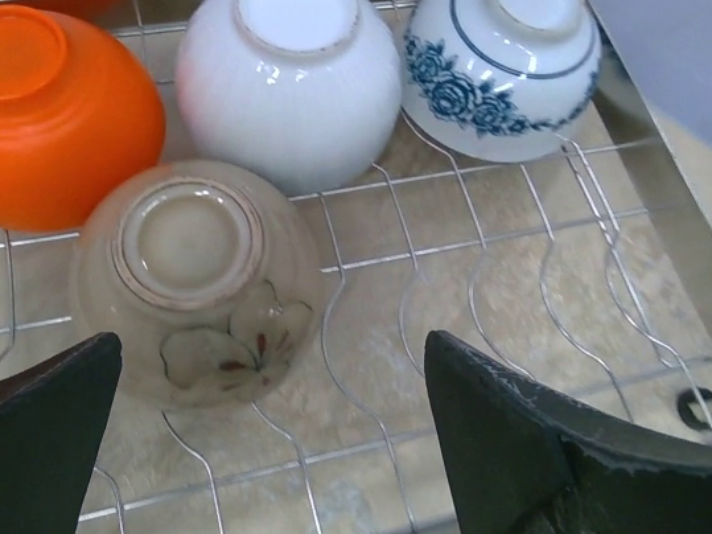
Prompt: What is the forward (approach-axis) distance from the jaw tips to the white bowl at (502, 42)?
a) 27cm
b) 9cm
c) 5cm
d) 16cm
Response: d) 16cm

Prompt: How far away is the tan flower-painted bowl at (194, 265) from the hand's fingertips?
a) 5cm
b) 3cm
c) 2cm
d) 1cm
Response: a) 5cm

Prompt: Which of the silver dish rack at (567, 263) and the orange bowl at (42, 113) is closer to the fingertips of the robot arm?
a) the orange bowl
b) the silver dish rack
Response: a) the orange bowl

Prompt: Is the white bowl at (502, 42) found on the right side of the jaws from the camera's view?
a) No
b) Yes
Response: b) Yes

